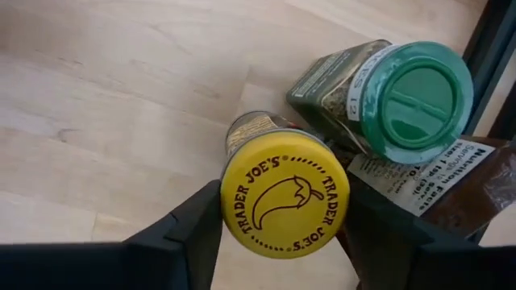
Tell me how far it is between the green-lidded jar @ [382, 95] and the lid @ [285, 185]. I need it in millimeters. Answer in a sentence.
The 3D distance between the green-lidded jar @ [382, 95] and the lid @ [285, 185] comes to 47 millimeters.
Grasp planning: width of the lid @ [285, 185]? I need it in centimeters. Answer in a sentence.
The estimated width of the lid @ [285, 185] is 4.5 centimeters.
